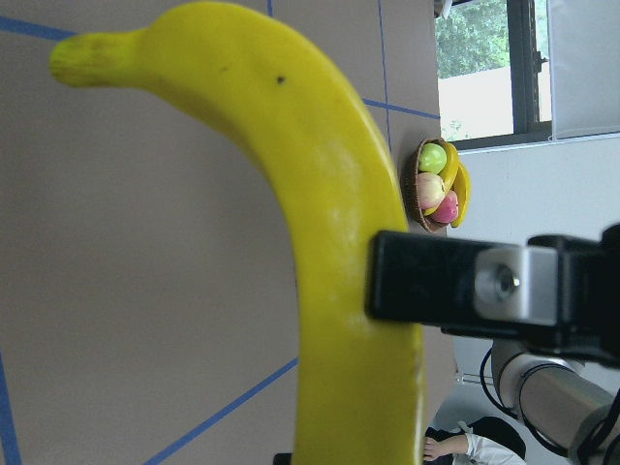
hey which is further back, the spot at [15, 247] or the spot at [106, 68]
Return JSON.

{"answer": "spot at [15, 247]"}

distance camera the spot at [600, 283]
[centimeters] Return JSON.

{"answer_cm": 12.3}

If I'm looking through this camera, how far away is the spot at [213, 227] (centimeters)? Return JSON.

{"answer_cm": 51.6}

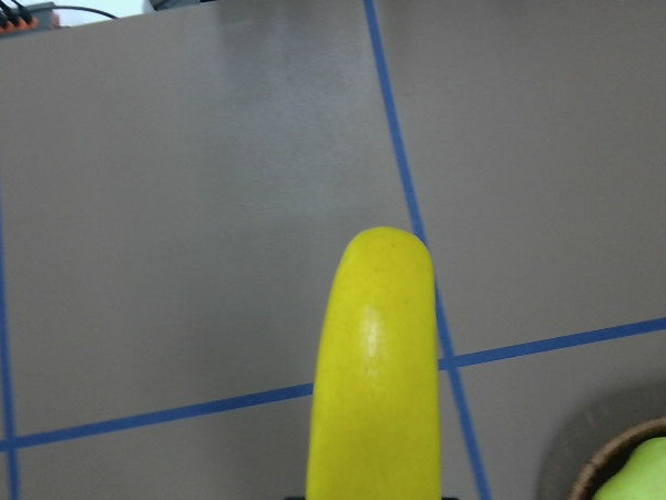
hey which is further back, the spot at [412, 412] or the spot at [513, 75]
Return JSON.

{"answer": "spot at [513, 75]"}

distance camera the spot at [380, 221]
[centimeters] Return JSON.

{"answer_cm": 48.2}

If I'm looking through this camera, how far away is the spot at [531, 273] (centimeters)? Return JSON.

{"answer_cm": 46.8}

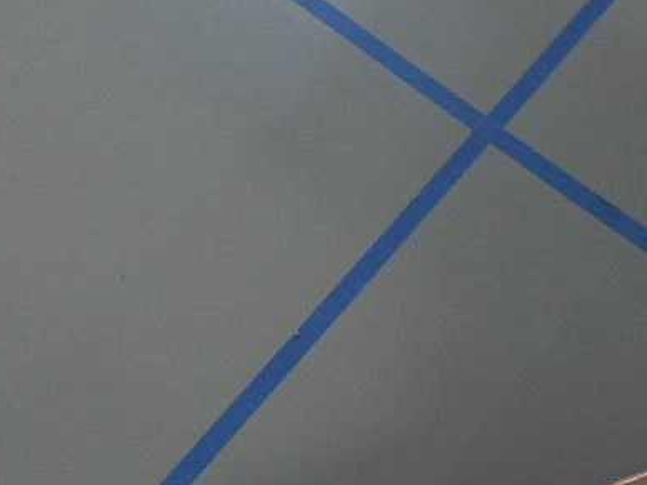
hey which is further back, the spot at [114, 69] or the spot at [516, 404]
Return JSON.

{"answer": "spot at [114, 69]"}

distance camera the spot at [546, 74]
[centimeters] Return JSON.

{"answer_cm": 37.5}

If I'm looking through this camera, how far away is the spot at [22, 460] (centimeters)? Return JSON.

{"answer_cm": 33.1}

